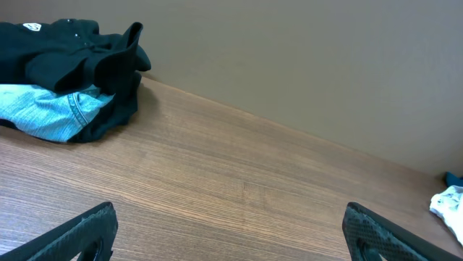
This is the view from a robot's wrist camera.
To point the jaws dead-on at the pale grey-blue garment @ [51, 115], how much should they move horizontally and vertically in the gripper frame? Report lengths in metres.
0.232 metres to the left / 0.041 metres down

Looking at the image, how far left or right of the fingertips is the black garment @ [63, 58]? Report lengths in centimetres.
23.9 centimetres to the left

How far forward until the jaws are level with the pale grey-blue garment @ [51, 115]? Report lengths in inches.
~8.1 inches

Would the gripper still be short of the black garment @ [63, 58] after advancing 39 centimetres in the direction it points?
No

